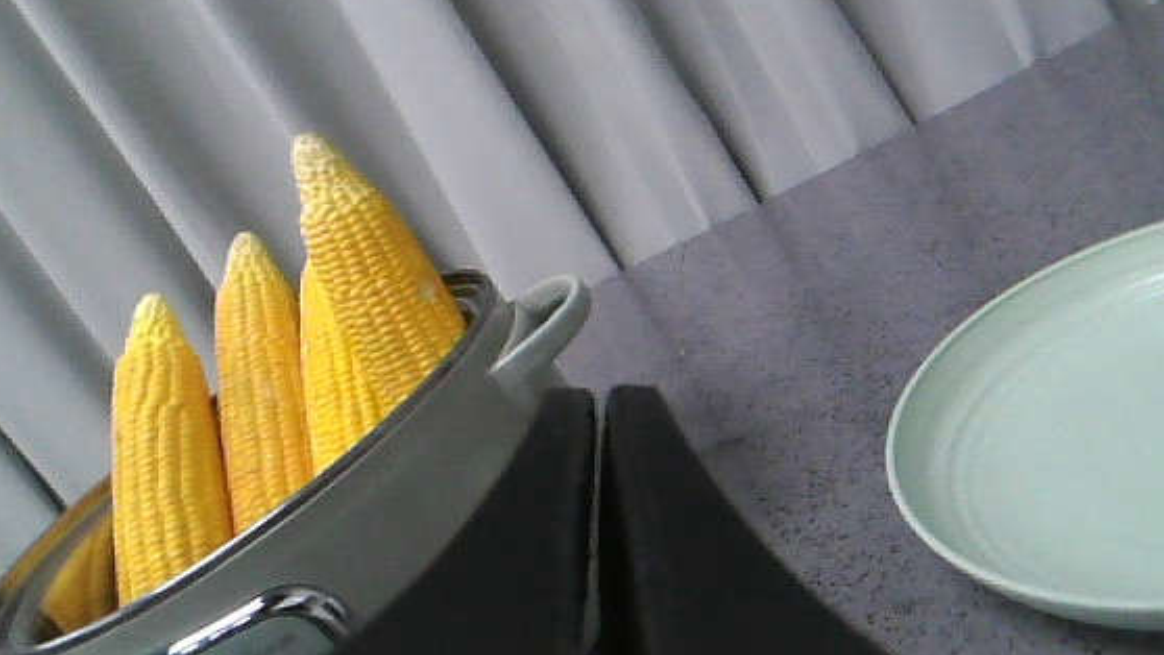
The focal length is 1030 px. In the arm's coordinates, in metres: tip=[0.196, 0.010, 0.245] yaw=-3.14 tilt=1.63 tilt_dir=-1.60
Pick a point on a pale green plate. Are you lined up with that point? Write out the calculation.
Pale green plate: at (1081, 434)
Spot straight below the gripper: below the image
Gap right in the image: about 0.083 m
Gap up in the image: about 0.211 m
Image right, in the arm's axes = (cos(yaw), sin(yaw)) = (cos(-3.14), sin(-3.14)) = (-1.000, -0.002)
Image up, in the arm's axes = (-sin(yaw), cos(yaw)) = (0.002, -1.000)
Move = gap right * image right + gap up * image up = 0.083 * (-1.000, -0.002) + 0.211 * (0.002, -1.000) = (-0.083, -0.211) m
Target = tip + move = (0.196, 0.010) + (-0.083, -0.211) = (0.113, -0.201) m
Length of the move = sqrt((-0.083)^2 + (-0.211)^2) = 0.227 m
Lined up (within 0.02 m)? 0.227 >= 0.02, so no
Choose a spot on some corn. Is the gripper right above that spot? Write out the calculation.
Corn: at (263, 437)
Spot straight below the gripper: below the image
Gap right in the image: about -0.218 m
Gap up in the image: about 0.315 m
Image right, in the arm's axes = (cos(yaw), sin(yaw)) = (cos(-3.14), sin(-3.14)) = (-1.000, -0.002)
Image up, in the arm's axes = (-sin(yaw), cos(yaw)) = (0.002, -1.000)
Move = gap right * image right + gap up * image up = -0.218 * (-1.000, -0.002) + 0.315 * (0.002, -1.000) = (0.219, -0.315) m
Target = tip + move = (0.196, 0.010) + (0.219, -0.315) = (0.415, -0.305) m
Length of the move = sqrt(0.219^2 + (-0.315)^2) = 0.384 m
Lined up (within 0.02 m)? 0.384 >= 0.02, so no
